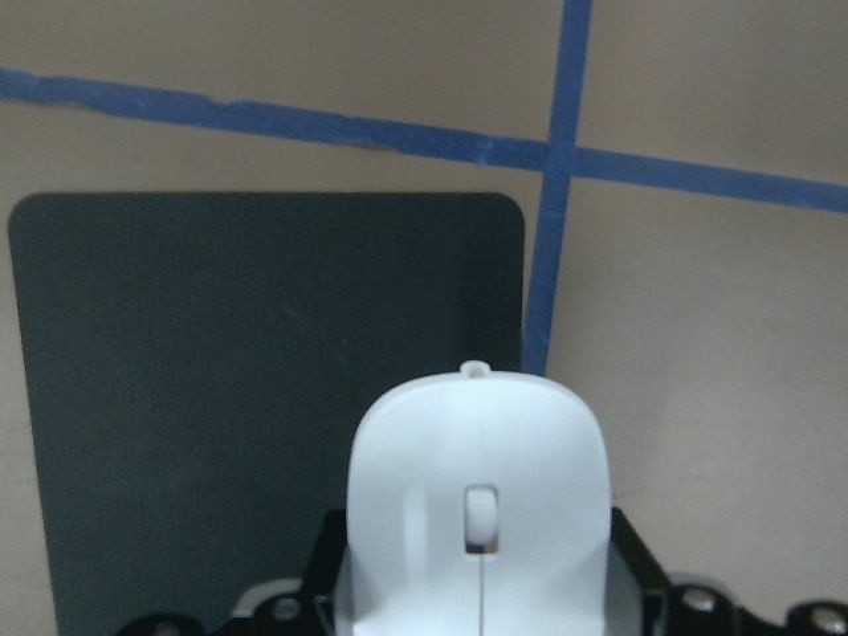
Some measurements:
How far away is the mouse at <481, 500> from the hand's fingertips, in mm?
Approx. 39 mm
